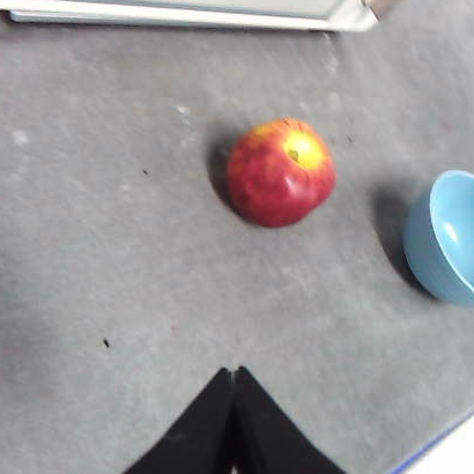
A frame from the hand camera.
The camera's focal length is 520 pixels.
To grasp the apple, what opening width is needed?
8.1 cm.
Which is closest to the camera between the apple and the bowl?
The apple.
